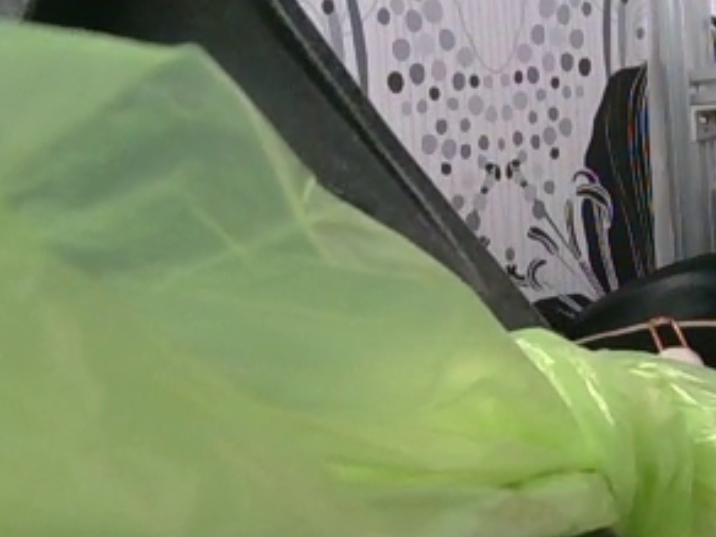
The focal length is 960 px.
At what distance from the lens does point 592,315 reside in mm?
717

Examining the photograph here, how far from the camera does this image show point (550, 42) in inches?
30.26

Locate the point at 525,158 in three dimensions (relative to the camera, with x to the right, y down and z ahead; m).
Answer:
(0.137, -0.089, 0.771)

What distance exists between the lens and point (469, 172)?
0.747m

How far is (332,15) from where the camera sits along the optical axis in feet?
2.233

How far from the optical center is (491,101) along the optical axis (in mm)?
749

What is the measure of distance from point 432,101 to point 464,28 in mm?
63

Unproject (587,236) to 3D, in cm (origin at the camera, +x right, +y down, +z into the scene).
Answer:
(19.8, -2.7, 80.9)

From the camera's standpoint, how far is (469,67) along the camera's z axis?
73.6 centimetres

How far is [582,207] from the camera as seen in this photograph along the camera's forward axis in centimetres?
80.4

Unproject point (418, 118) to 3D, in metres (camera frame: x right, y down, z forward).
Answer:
(0.047, -0.111, 0.721)

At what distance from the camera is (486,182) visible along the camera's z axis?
75.5 centimetres

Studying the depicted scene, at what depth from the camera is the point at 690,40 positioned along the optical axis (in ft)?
2.606
